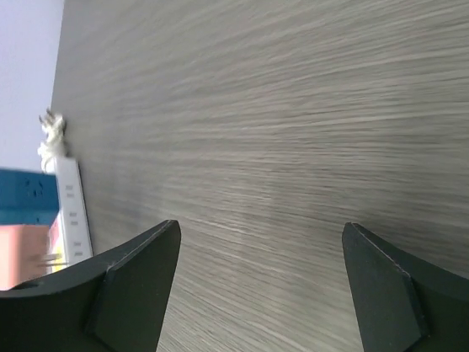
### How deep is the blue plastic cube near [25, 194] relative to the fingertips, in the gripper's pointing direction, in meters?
0.157m.

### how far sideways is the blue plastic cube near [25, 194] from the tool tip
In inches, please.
10.9in to the left.

